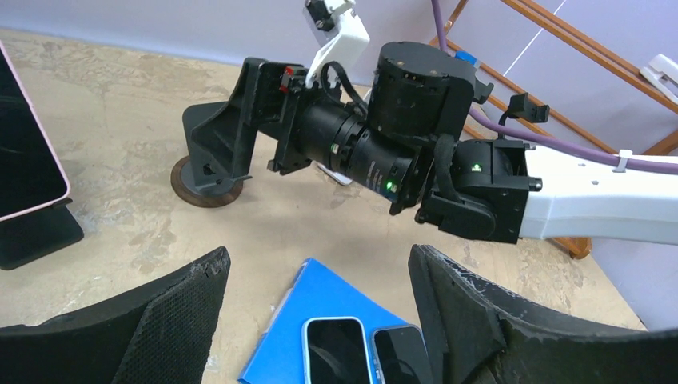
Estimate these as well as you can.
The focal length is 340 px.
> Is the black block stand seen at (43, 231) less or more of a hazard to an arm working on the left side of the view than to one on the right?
more
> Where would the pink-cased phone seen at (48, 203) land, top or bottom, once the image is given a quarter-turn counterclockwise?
bottom
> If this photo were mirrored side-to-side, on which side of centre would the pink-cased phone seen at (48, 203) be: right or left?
right
